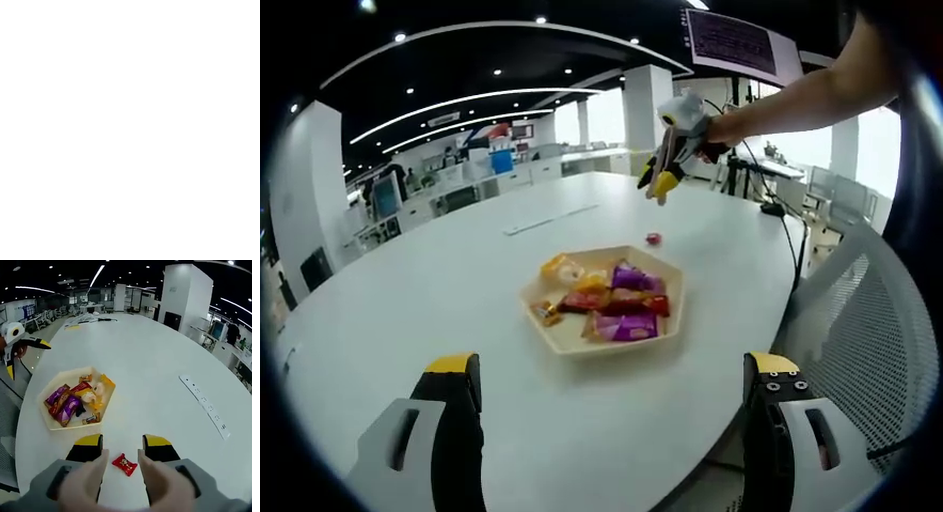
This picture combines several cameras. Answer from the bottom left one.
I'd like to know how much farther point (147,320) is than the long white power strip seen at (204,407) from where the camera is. about 93.6 cm
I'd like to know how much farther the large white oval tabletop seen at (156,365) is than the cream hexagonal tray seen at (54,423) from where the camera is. about 22.6 cm
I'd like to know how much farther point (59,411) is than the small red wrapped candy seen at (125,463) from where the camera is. about 5.5 cm
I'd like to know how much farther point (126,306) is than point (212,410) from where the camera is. about 502.1 cm
